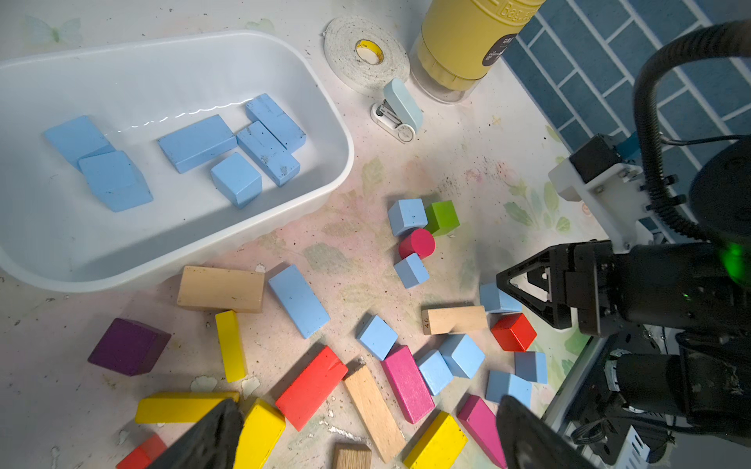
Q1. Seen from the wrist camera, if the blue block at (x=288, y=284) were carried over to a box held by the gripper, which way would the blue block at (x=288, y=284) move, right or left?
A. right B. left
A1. A. right

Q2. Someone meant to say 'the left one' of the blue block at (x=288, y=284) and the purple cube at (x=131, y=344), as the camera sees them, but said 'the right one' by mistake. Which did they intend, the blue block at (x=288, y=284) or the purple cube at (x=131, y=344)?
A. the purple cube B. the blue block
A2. A. the purple cube

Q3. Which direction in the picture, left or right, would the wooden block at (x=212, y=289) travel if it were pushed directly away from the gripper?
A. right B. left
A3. B. left

